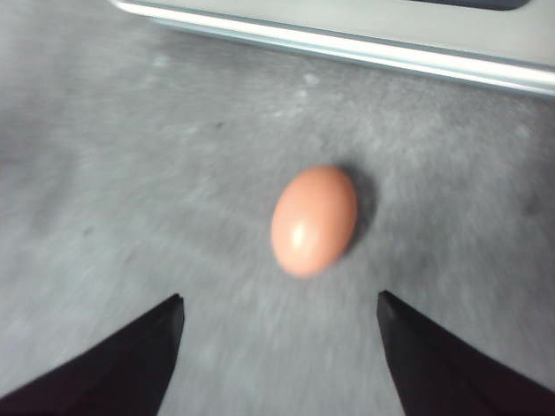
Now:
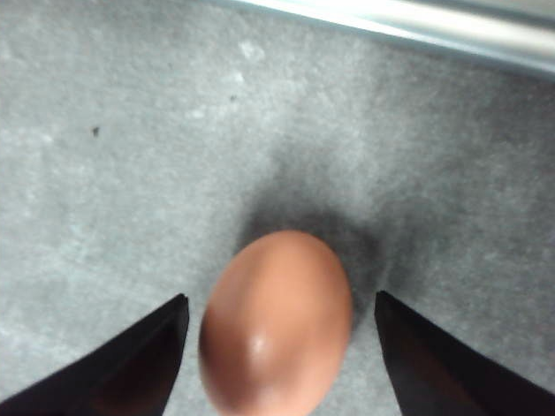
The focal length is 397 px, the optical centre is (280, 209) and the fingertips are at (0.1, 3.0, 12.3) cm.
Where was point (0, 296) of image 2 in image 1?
[156, 218]
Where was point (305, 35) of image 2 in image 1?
[342, 70]
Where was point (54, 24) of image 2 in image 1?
[200, 67]
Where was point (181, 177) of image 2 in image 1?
[266, 149]
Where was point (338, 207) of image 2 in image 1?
[356, 163]
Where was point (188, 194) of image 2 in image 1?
[269, 159]
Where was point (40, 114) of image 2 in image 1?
[188, 116]
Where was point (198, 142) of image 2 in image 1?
[277, 130]
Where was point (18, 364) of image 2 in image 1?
[162, 257]
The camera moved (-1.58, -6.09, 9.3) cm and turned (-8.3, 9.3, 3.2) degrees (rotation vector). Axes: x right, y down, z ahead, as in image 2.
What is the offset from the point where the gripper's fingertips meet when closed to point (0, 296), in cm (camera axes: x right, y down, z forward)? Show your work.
Same point in image 1: (156, 218)
Lens distortion: small
Corrected for the turn = (156, 218) rotated by (8.3, -9.3, -3.2) degrees = (79, 168)
Shift in y = 168 - 296 = -128 px
Pixels from centre = 168 - 209 = -41 px
Depth = (focal length · move down - pixels from centre · move ahead) / shift = (397 · (-6.09) - (-41) · 9.3) / (-128) = (-2417.73 - (-381.3)) / (-128) = -2036.43 / (-128) = 15.9 cm
Right of the camera = (x - centre x) · depth / focal length = (0 - 280) · 15.9 / 397 = -11.2 cm
Down from the camera = (y - centre y) · depth / focal length = (296 - 209) · 15.9 / 397 = 3.5 cm
Offset = (right, down, depth) - fingertips = (-11.2, 3.5, 15.9) - (0.1, 3.0, 12.3) = (-11.3, 0.5, 3.6) cm
Is that point where the fingertips would close? no
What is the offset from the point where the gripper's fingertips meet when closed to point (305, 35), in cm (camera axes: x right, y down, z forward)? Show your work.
Same point in image 1: (342, 70)
Lens distortion: small
Corrected for the turn = (342, 70) rotated by (8.3, -9.3, -3.2) degrees = (269, 2)
Shift in x = 269 - 305 = -36 px
Pixels from centre = 269 - 280 = -11 px
Depth = (focal length · move right - pixels from centre · move ahead) / shift = (397 · (-1.58) - (-11) · 9.3) / (-36) = (-627.26 - (-102.3)) / (-36) = -524.96 / (-36) = 14.6 cm
Right of the camera = (x - centre x) · depth / focal length = (305 - 280) · 14.6 / 397 = 0.9 cm
Down from the camera = (y - centre y) · depth / focal length = (35 - 209) · 14.6 / 397 = -6.4 cm
Offset = (right, down, depth) - fingertips = (0.9, -6.4, 14.6) - (0.1, 3.0, 12.3) = (0.8, -9.4, 2.3) cm
Is that point where the fingertips would close? no
